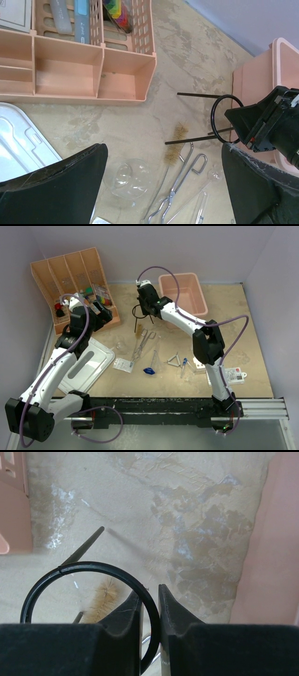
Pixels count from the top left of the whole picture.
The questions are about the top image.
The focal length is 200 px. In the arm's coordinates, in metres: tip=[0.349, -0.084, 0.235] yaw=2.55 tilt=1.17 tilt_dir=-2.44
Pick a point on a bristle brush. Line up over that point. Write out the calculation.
Bristle brush: at (174, 153)
Spot straight below the gripper: (95, 157)
Gap right in the image ~ 0.153 m
Gap up in the image ~ 0.014 m
Image right, in the arm's axes = (cos(yaw), sin(yaw)) = (cos(2.55), sin(2.55)) = (-0.830, 0.558)
Image up, in the arm's axes = (-sin(yaw), cos(yaw)) = (-0.558, -0.830)
Move = gap right * image right + gap up * image up = 0.153 * (-0.830, 0.558) + 0.014 * (-0.558, -0.830) = (-0.135, 0.074) m
Goal = tip + move = (0.349, -0.084) + (-0.135, 0.074) = (0.214, -0.010) m
Distance to move = sqrt((-0.135)**2 + 0.074**2) = 0.154 m
Already lined up (within 0.02 m)? 0.154 >= 0.02, so no
